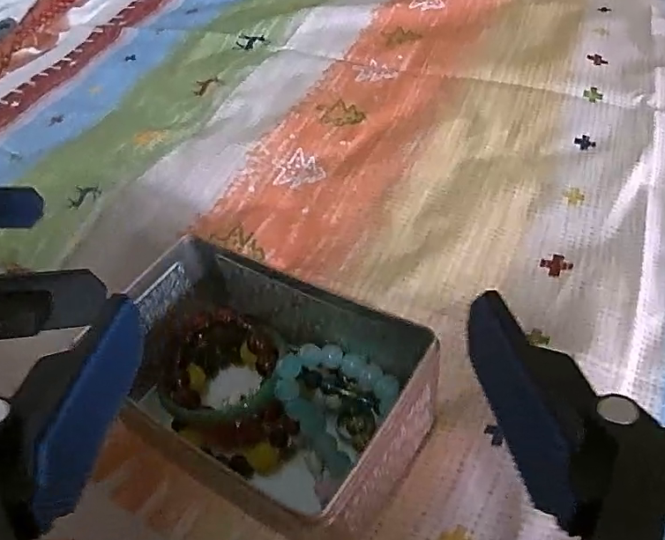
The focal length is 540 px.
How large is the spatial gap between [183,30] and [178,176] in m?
0.27

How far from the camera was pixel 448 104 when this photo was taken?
413mm

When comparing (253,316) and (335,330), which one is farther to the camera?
(253,316)

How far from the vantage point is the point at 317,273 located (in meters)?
0.33

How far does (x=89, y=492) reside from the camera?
24.2cm

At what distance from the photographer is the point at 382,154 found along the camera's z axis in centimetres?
38.7

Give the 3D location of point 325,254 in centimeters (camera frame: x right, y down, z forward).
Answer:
(-0.4, -1.0, 34.0)

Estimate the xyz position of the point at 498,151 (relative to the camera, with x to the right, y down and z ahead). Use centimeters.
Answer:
(12.1, -8.2, 37.2)

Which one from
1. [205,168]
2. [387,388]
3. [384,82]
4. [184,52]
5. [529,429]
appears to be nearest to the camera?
[529,429]

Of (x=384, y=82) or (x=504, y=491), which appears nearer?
(x=504, y=491)

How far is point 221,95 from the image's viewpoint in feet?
1.50

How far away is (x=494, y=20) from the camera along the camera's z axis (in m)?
0.48

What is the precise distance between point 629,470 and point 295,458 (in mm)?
205

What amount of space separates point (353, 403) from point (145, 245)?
7.21 inches

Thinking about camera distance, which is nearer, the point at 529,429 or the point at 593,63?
the point at 529,429

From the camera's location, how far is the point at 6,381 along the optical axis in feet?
0.93

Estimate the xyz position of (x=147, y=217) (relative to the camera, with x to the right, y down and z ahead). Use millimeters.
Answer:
(-131, -35, 369)

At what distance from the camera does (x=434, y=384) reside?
0.722 feet

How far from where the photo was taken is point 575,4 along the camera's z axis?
0.48 meters

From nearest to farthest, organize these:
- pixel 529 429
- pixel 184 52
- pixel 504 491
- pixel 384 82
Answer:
pixel 529 429 → pixel 504 491 → pixel 384 82 → pixel 184 52

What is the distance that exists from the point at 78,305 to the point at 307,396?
0.436 ft

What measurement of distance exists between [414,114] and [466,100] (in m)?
0.05

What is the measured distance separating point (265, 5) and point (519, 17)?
0.29 m
